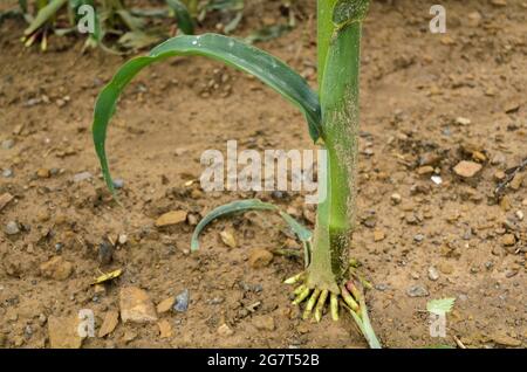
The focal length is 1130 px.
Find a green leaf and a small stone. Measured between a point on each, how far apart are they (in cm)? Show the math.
Green leaf: pixel (217, 53), depth ≈ 73.7 cm
Small stone: pixel (136, 305), depth ≈ 84.6 cm
Gap in the image plane ≈ 18.9 cm
Depth gap = 84.6 − 73.7 = 10.9 cm
Distance = √(gap in the image plane² + depth gap²) = √(18.9² + 10.9²) = 21.8 cm
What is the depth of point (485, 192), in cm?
94.3
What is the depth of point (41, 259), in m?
0.89
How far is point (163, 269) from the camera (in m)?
0.88
